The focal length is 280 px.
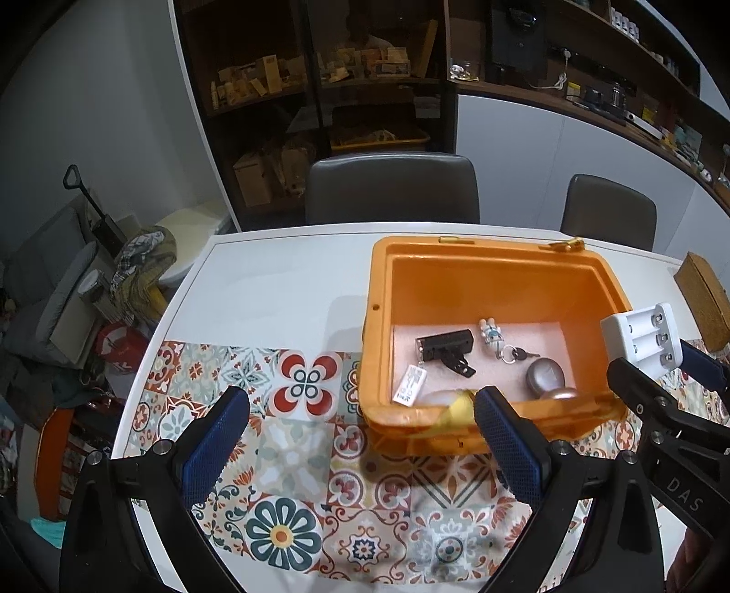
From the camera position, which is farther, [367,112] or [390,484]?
[367,112]

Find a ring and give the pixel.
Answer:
[503,353]

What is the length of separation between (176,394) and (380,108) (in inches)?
50.46

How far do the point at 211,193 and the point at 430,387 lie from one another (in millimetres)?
1521

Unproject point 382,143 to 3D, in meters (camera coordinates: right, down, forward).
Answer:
(0.073, -0.590, 0.862)

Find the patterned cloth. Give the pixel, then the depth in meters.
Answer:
(282, 529), 0.236 meters

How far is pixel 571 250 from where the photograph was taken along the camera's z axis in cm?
26.2

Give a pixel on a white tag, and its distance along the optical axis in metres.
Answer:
(411, 390), 0.286 metres

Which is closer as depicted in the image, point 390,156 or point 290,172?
point 390,156

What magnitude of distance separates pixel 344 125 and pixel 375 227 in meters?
0.811

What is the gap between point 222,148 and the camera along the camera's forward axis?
850 millimetres

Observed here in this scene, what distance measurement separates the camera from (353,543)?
0.225 metres

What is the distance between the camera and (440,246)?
28.1 centimetres

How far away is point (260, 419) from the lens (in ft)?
1.065

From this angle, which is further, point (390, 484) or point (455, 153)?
point (455, 153)

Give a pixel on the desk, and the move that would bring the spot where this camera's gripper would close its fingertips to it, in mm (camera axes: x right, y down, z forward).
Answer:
(282,282), offset (-139, -84, 345)

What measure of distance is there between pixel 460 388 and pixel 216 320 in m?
0.395

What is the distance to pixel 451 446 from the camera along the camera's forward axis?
0.887 feet

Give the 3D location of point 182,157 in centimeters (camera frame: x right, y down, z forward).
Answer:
(-94.4, -80.7, 109.6)

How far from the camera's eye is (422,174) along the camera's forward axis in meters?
0.538

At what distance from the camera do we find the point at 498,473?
0.255 m
